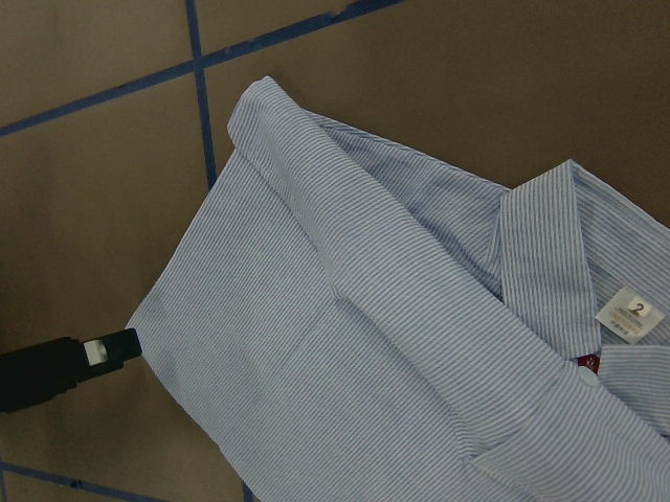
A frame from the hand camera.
Of pixel (399, 247) and pixel (97, 437), the one farther from the camera is pixel (97, 437).
Of pixel (584, 220) and pixel (98, 139), the one farther from the camera is pixel (98, 139).
Of pixel (219, 169) and pixel (48, 470), the one farther from the camera is pixel (48, 470).
Between pixel (399, 247) and pixel (98, 139), the distance is 31.7 centimetres.
The distance from the camera to pixel (460, 62) is 29.9 centimetres.
The straight-line distance between pixel (219, 169) and pixel (584, 220) is 26.7 centimetres.
Measured point to point, pixel (48, 470) and pixel (97, 437) are 10.4 centimetres apart.
